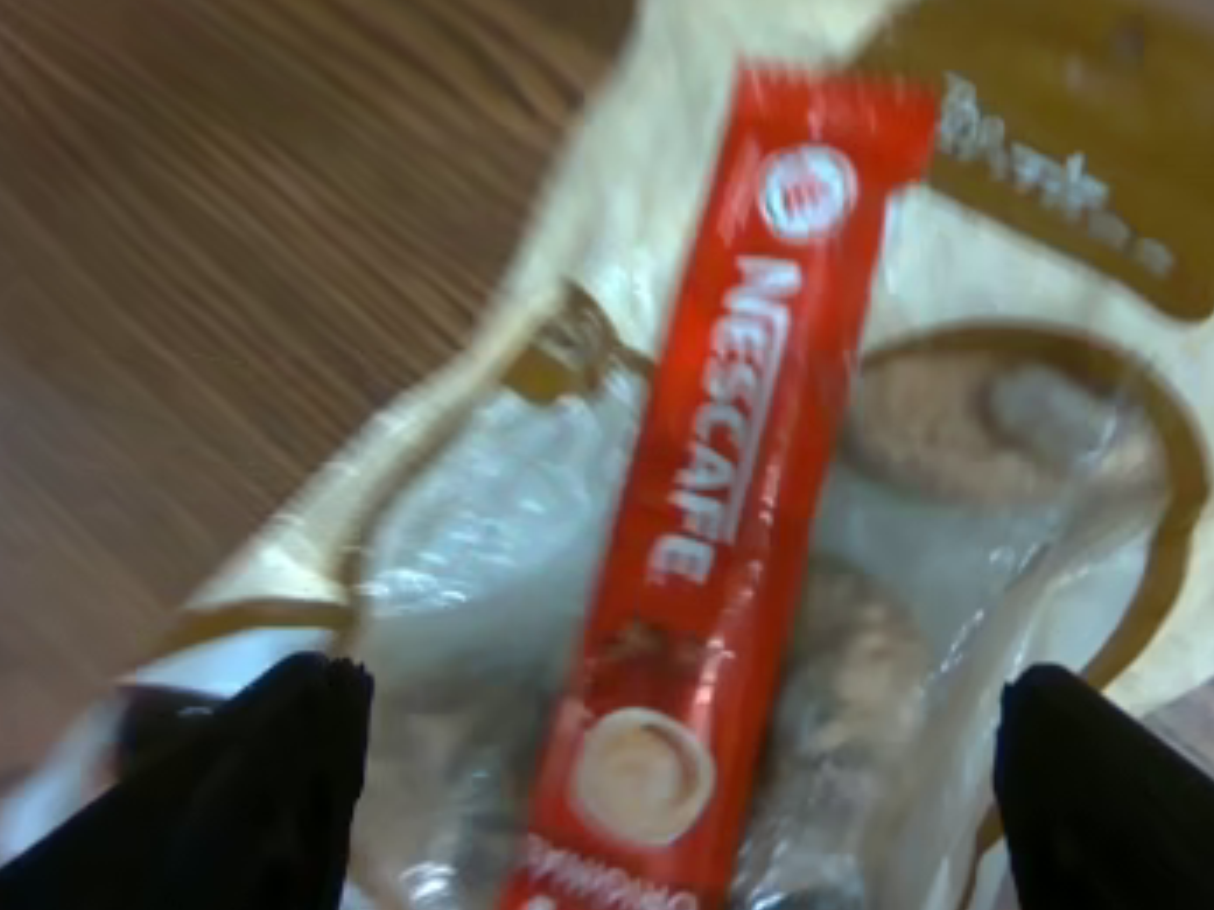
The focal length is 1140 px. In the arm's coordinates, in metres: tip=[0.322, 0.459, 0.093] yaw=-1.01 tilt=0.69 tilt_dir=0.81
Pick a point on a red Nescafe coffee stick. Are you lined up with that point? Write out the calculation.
Red Nescafe coffee stick: at (669, 694)
Where the gripper would land if lowered vertically: (775, 667)
Gap right in the image ≈ -0.014 m
Gap up in the image ≈ -0.003 m
Image right, in the arm's axes = (cos(yaw), sin(yaw)) = (cos(-1.01), sin(-1.01)) = (0.532, -0.847)
Image up, in the arm's axes = (-sin(yaw), cos(yaw)) = (0.847, 0.532)
Move = gap right × image right + gap up × image up = -0.014 × (0.532, -0.847) + (-0.003) × (0.847, 0.532) = (-0.010, 0.010) m
New position = tip + move = (0.322, 0.459) + (-0.010, 0.010) = (0.312, 0.469) m
Length of the move = √((-0.010)² + 0.010²) = 0.014 m
Lined up (within 0.02 m)? 0.014 < 0.02, so yes
